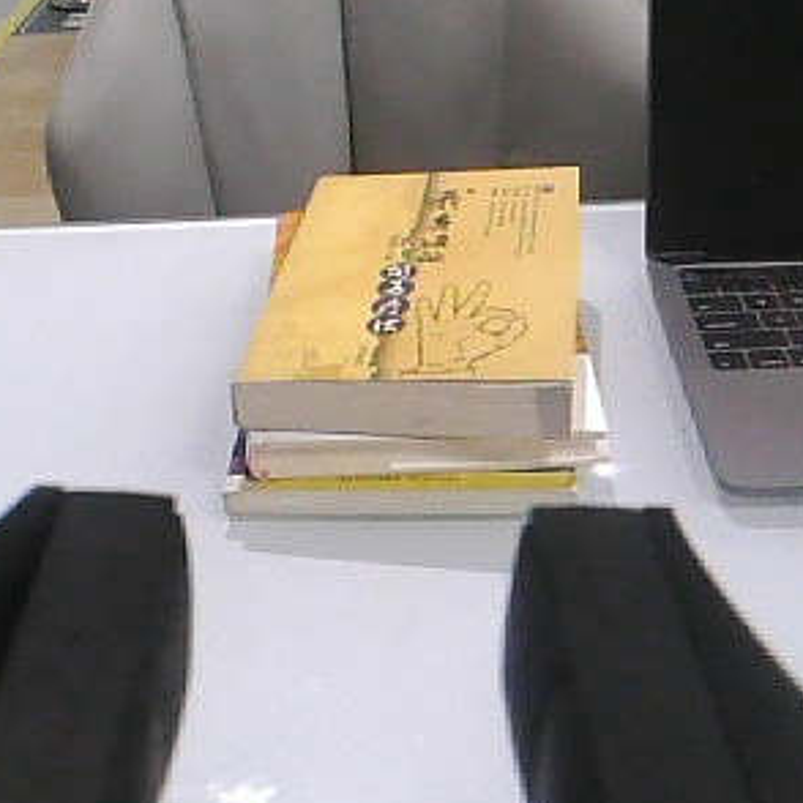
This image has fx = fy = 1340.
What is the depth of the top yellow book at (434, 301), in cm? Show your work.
True span ~ 14.3 cm
Opposite edges: (269, 301), (574, 301)
Span in the image = 574 - 269 = 305 px
Depth = focal length * true span / span in the image = 1340 * 14.3 / 305 = 62.8 cm
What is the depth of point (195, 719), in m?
0.49
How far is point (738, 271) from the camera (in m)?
0.74
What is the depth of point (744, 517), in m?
0.57
